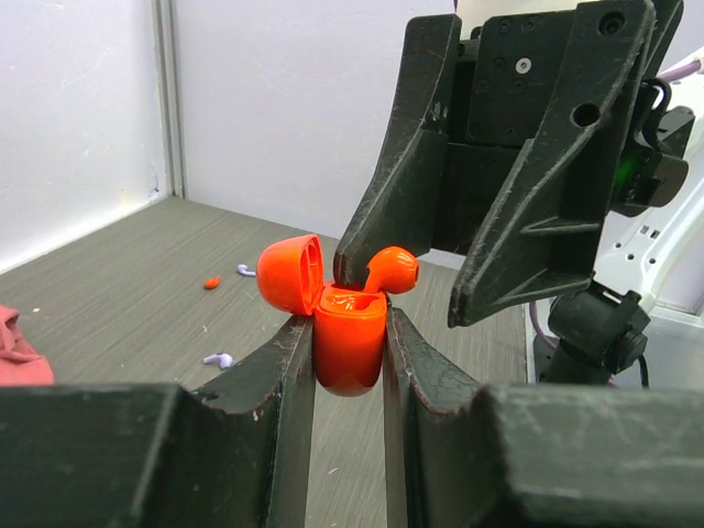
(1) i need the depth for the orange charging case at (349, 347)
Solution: 4.7 in
